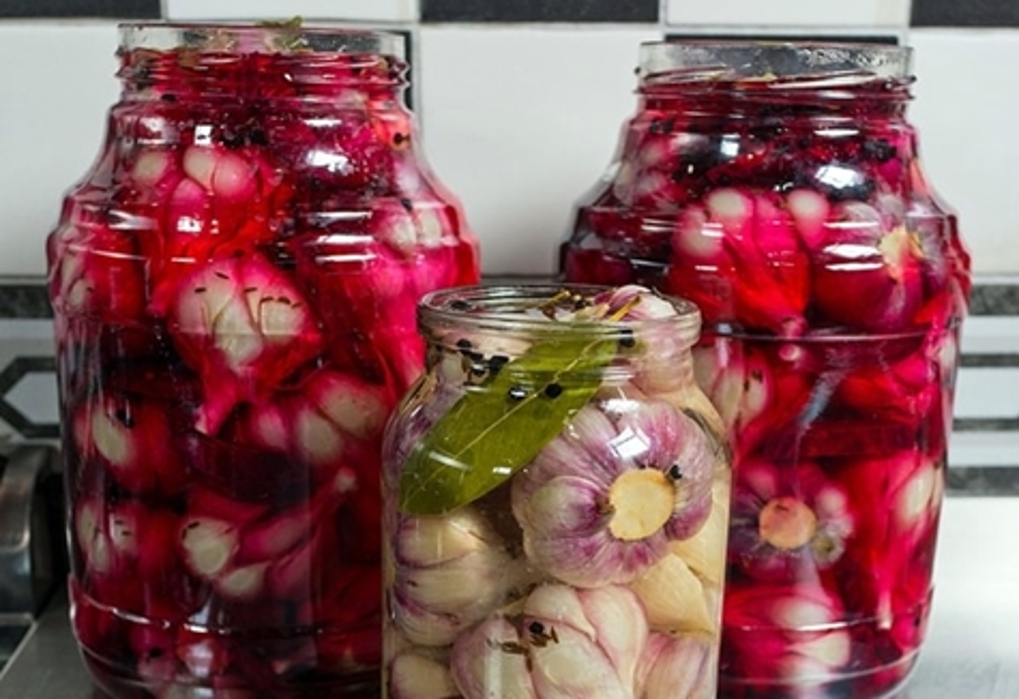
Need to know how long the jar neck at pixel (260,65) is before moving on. The true length of the jar neck at pixel (260,65), not its pixel size, is 9.6 cm.
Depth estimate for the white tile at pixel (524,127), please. From where the picture was taken, the white tile at pixel (524,127) is about 81.0 cm away.
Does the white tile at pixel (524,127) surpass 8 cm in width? Yes
